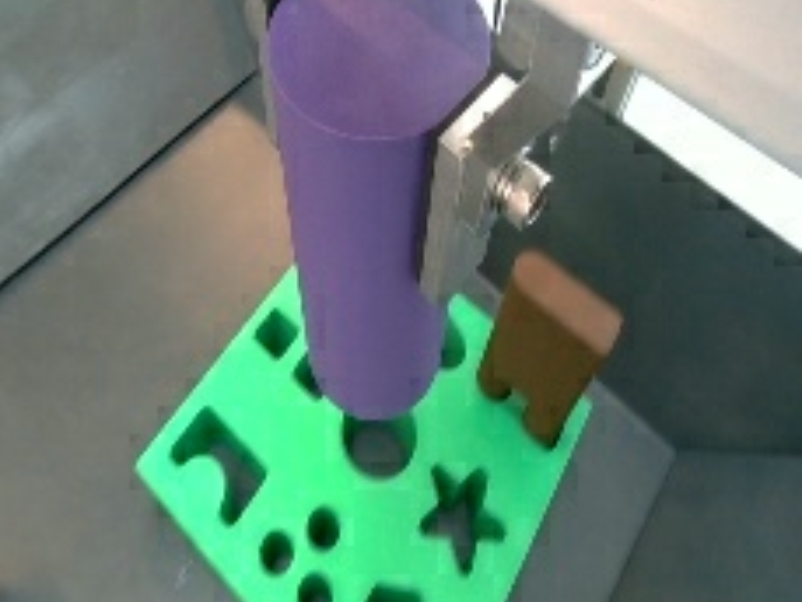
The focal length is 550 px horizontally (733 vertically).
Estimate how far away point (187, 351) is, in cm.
46.1
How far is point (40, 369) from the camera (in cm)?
45.2
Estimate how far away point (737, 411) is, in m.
0.381
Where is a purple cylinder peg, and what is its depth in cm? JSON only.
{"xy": [362, 232], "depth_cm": 12.7}
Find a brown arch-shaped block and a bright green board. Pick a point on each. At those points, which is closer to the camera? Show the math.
Brown arch-shaped block: at (548, 337), depth ≈ 31.8 cm
Bright green board: at (509, 512), depth ≈ 35.7 cm
Compare the depths: 31.8 < 35.7
Closer: brown arch-shaped block
